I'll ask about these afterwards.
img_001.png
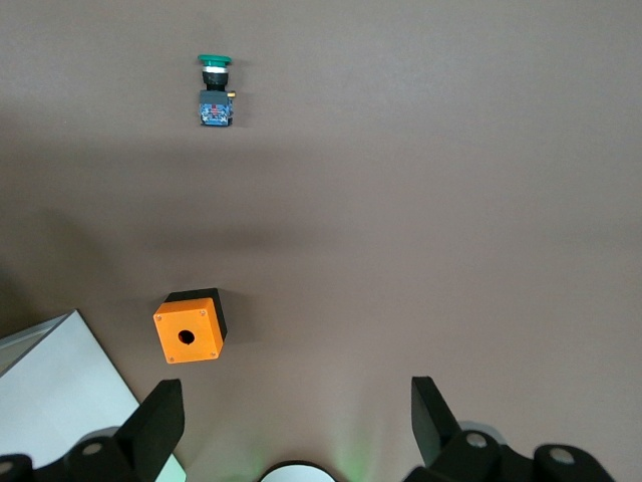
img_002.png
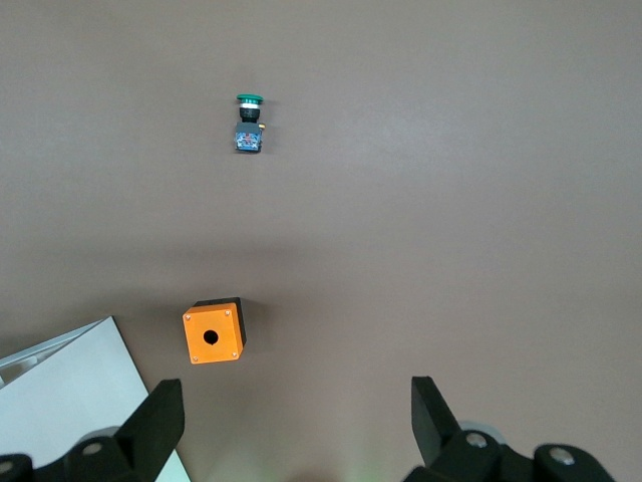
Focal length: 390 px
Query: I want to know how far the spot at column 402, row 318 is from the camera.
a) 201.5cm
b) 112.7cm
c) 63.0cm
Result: c
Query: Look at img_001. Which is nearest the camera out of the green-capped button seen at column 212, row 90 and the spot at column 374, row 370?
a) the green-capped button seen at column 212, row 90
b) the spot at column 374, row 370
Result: a
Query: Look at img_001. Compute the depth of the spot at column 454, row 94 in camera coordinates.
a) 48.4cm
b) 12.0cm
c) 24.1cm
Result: a
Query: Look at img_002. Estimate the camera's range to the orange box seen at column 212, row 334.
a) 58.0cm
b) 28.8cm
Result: a
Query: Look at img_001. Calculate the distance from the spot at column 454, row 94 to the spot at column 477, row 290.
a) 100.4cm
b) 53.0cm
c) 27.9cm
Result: c
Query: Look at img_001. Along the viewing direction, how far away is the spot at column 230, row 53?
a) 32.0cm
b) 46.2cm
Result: b
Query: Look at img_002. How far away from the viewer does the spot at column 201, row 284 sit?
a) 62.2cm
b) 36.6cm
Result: a
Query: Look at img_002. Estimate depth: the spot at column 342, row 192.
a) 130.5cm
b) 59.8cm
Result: b
